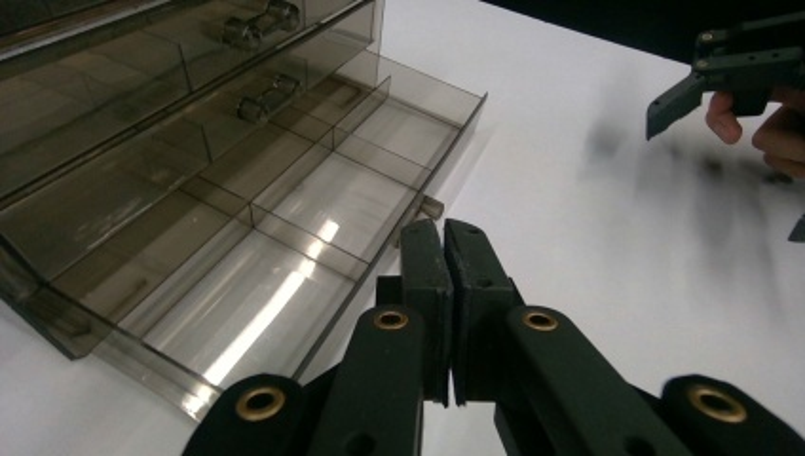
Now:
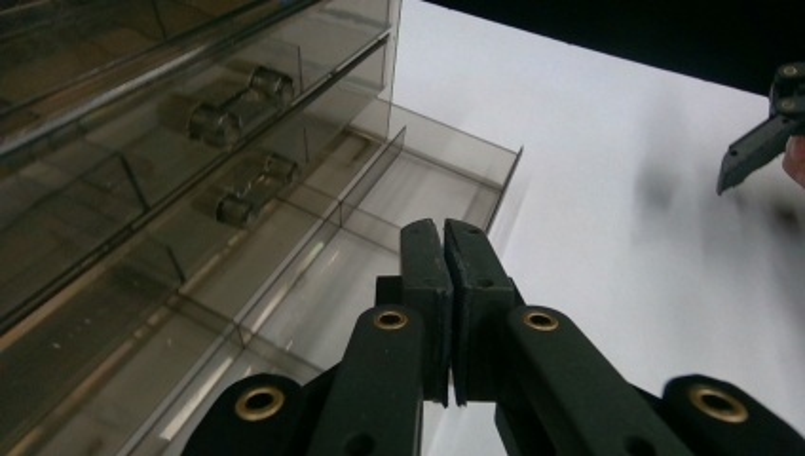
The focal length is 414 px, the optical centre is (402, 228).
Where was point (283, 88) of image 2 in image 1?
[291, 15]
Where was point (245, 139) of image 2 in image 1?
[258, 58]
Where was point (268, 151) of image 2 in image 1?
[276, 71]
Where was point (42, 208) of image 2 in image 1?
[130, 68]
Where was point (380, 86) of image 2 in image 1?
[369, 39]
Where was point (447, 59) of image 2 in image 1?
[433, 28]
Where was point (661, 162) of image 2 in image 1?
[613, 120]
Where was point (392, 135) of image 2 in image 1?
[378, 84]
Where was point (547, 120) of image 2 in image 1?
[517, 82]
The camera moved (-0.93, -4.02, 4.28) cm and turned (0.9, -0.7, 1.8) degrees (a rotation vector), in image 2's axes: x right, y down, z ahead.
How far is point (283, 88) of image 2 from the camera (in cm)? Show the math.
In image 1: (291, 15)
Lens distortion: small
Without the rotation = (291, 15) rotated by (-0.9, 0.7, -1.8) degrees = (291, 27)
Shift in y = 27 - 88 = -61 px
Pixels from centre = 27 - 228 = -201 px
Depth = (focal length × move down - pixels from centre × move ahead) / shift = (414 × (-4.02) - (-201) × 4.28) / (-61) = (-1664.28 - (-860.28)) / (-61) = -804 / (-61) = 13.2 cm
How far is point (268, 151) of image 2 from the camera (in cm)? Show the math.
In image 1: (276, 71)
Lens distortion: small
Without the rotation = (276, 71) rotated by (-0.9, 0.7, -1.8) degrees = (277, 83)
Shift in y = 83 - 151 = -68 px
Pixels from centre = 83 - 228 = -145 px
Depth = (focal length × move down - pixels from centre × move ahead) / shift = (414 × (-4.02) - (-145) × 4.28) / (-68) = (-1664.28 - (-620.6)) / (-68) = -1043.68 / (-68) = 15.3 cm
